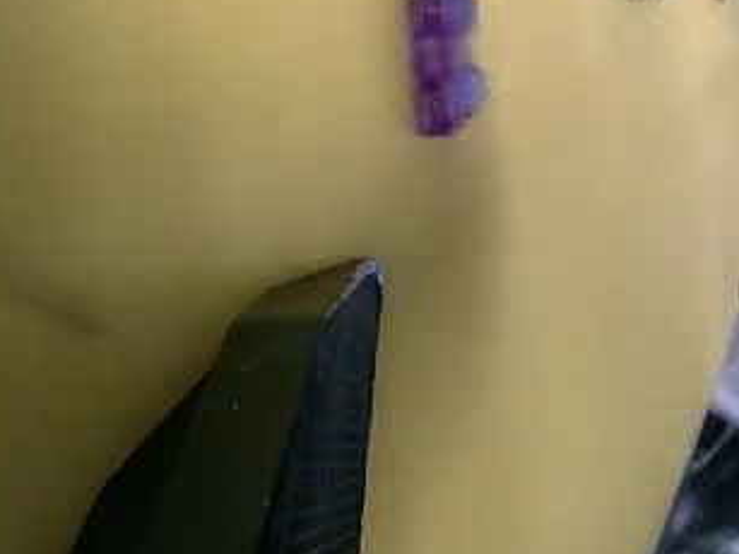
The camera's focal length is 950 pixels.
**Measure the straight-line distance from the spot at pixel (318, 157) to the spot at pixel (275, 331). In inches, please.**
1.1 in

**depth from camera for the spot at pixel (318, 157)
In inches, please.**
3.8 in

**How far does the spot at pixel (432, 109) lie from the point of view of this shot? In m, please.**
0.110 m

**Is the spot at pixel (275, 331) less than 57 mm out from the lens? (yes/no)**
no

